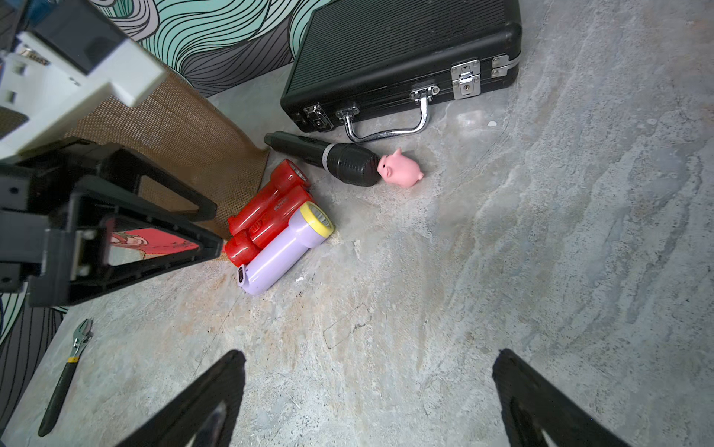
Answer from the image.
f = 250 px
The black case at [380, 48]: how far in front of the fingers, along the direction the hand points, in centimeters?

30.3

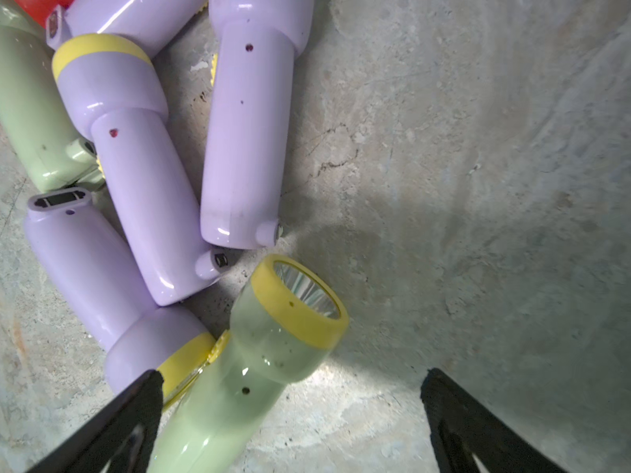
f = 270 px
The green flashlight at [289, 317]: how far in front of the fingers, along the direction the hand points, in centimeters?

1.0

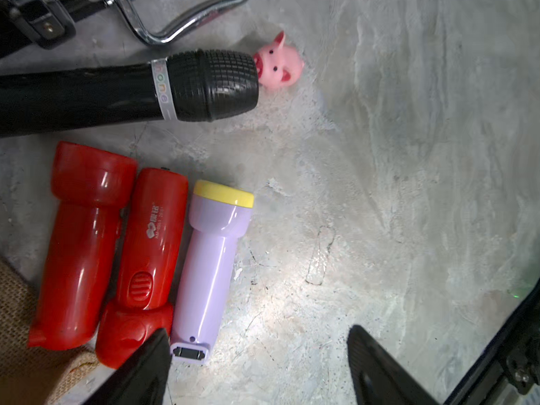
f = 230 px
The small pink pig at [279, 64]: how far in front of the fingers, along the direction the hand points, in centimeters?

13.9

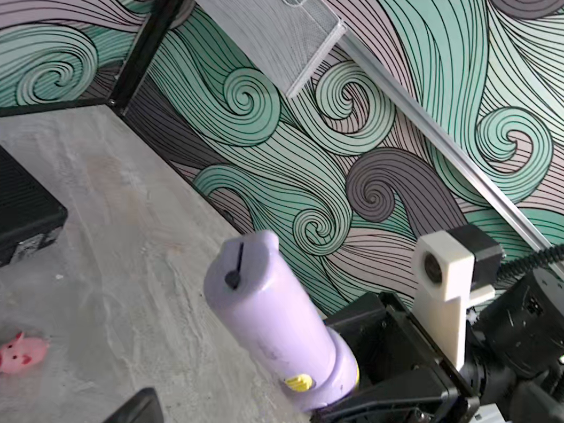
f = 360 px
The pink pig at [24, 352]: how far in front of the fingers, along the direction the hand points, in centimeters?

18.4

